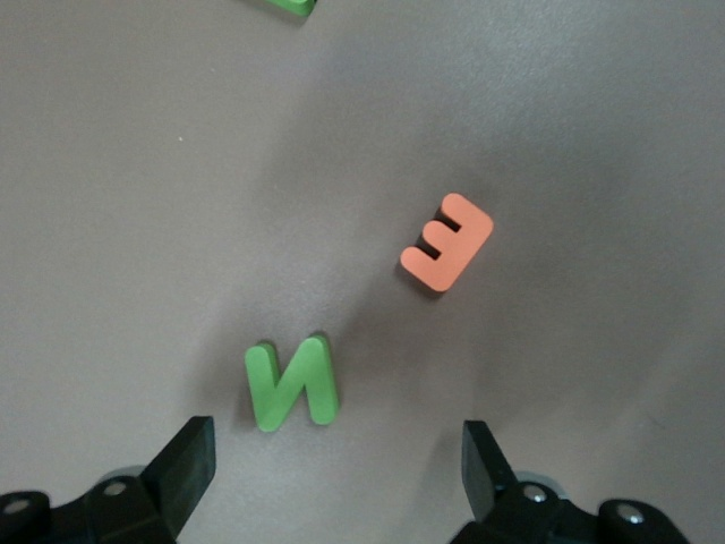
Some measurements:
Must the end effector translate rightward to align with the small green foam letter @ (275, 396)? Answer in JSON. -> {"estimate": false}
According to the camera on the gripper, do we move up or down to point at the small green foam letter @ (275, 396)? Answer in JSON. -> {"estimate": "up"}
